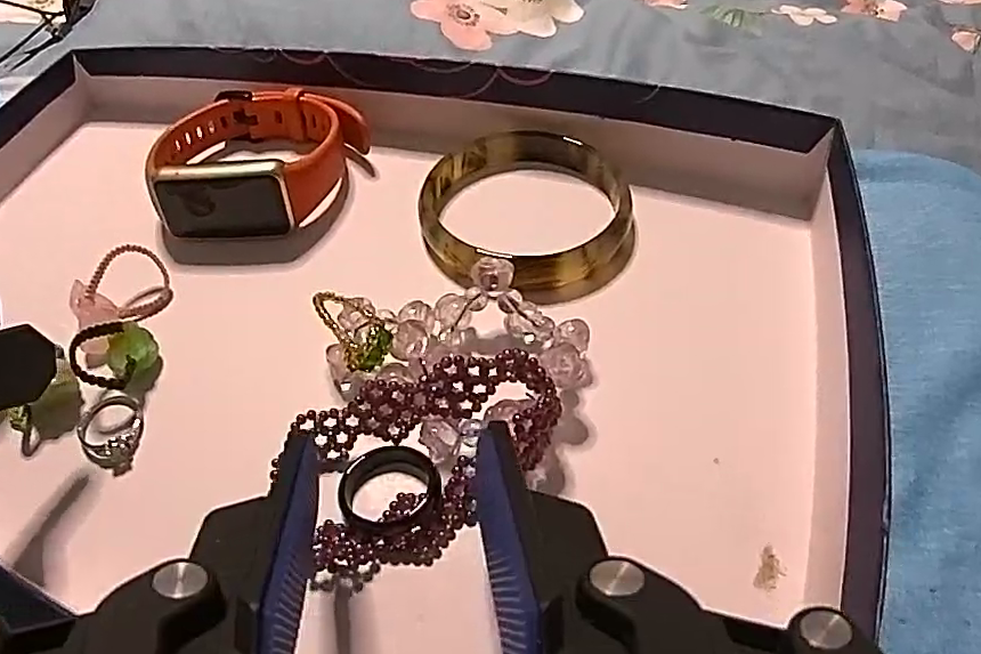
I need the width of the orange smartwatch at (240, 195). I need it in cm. 6.2
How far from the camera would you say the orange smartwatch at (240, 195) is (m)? 0.200
